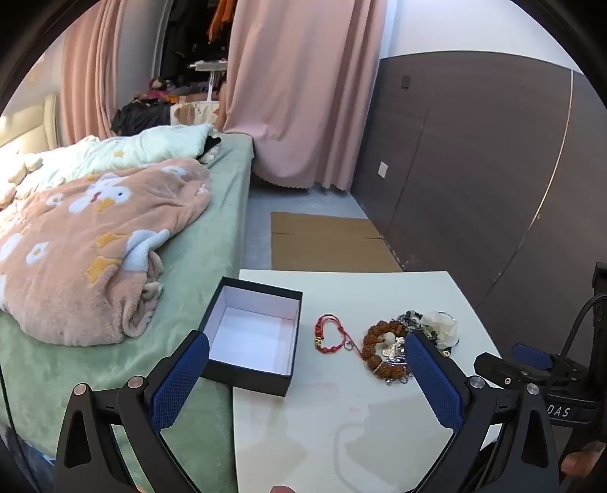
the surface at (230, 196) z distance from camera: 60.6 cm.
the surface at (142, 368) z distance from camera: 21.5 cm.
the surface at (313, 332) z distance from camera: 31.3 cm.
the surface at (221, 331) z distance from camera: 28.3 cm.
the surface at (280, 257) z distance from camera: 112.3 cm.
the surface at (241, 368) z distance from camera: 19.6 cm.
